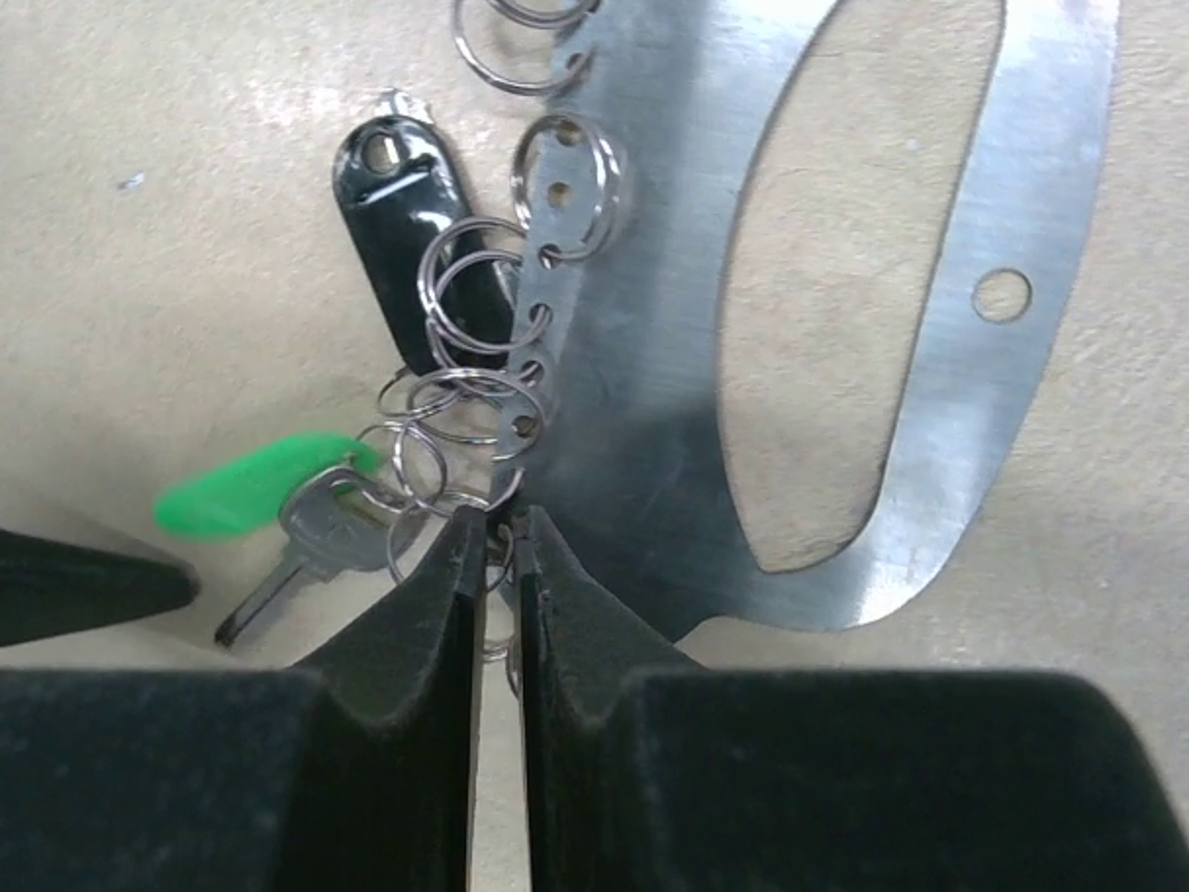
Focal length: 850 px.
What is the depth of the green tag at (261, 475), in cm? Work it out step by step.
Real size ≈ 1.3 cm
Edge pixels: (252, 453), (278, 513)
Apparent size = √((278 - 252)² + (513 - 453)²) = 65 px
Depth = focal length × real size / apparent size = 850 × 1.3 / 65 = 17.0 cm
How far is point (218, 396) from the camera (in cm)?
17.2
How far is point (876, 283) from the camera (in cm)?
13.3
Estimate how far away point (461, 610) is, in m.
0.099
